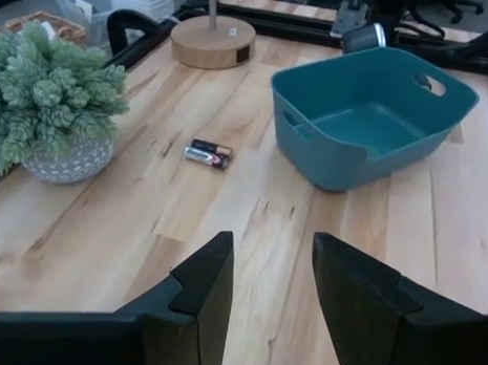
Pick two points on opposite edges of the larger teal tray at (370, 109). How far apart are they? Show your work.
Real span ~ 21.7 cm
Edge pixels: (276, 139), (472, 91)
Span in the image = sqrt((472 - 276)**2 + (139 - 91)**2) = 202 px
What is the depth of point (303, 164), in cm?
35.8
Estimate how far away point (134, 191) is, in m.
0.353
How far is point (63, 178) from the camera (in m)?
0.336
